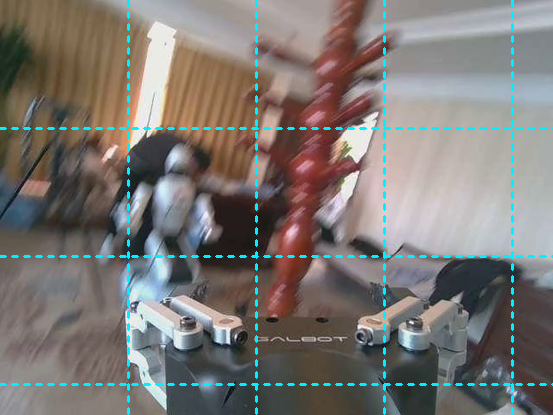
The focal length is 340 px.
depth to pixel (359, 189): 4.4 metres
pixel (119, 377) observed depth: 1.7 metres
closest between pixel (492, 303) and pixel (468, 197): pixel (492, 303)
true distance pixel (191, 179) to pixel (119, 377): 1.4 metres
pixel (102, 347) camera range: 1.8 metres
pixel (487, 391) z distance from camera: 2.4 metres
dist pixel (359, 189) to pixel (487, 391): 2.6 metres
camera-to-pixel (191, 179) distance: 2.5 metres
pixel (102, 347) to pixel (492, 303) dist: 2.8 metres
